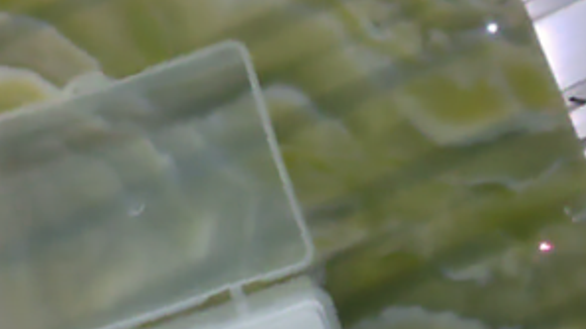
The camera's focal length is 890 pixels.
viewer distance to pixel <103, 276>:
35.8 centimeters
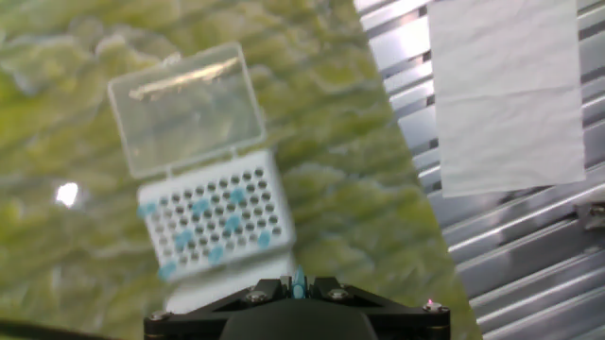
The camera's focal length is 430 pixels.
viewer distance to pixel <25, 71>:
36.0 centimeters
